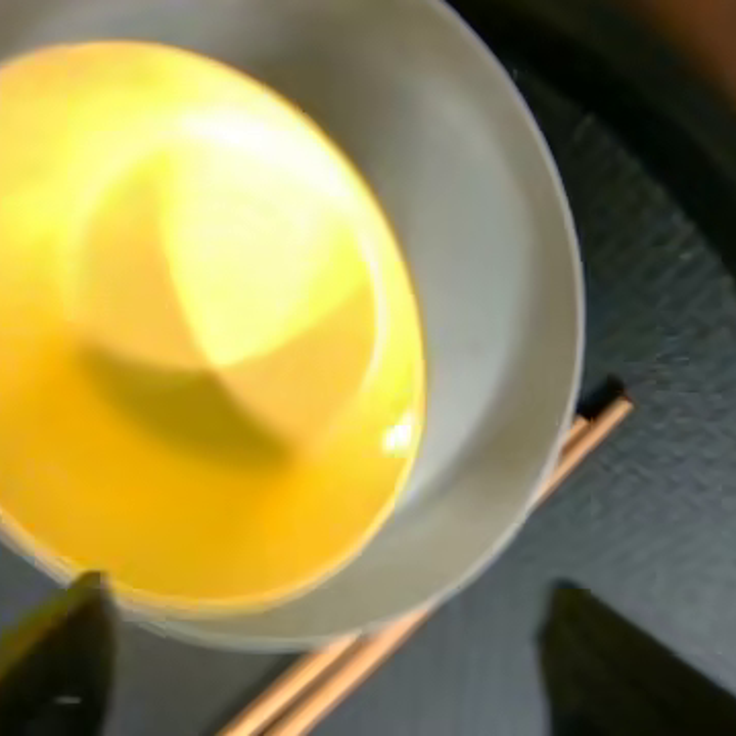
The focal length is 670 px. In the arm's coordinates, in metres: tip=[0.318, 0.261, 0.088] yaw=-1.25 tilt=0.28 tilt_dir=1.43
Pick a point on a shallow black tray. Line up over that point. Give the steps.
Shallow black tray: at (730, 522)
Where the gripper would land: (405, 408)
Gap right in the image ≈ 0.084 m
Gap up in the image ≈ -0.028 m
Image right, in the arm's axes = (cos(yaw), sin(yaw)) = (cos(-1.25), sin(-1.25)) = (0.315, -0.949)
Image up, in the arm's axes = (-sin(yaw), cos(yaw)) = (0.949, 0.315)
Move = gap right * image right + gap up * image up = 0.084 * (0.315, -0.949) + (-0.028) * (0.949, 0.315) = (0.000, -0.089) m
Goal = tip + move = (0.318, 0.261) + (0.000, -0.089) = (0.318, 0.172) m
Length of the move = sqrt(0.000^2 + (-0.089)^2) = 0.089 m
Lined up to begin with (within 0.02 m)? 0.089 >= 0.02, so no
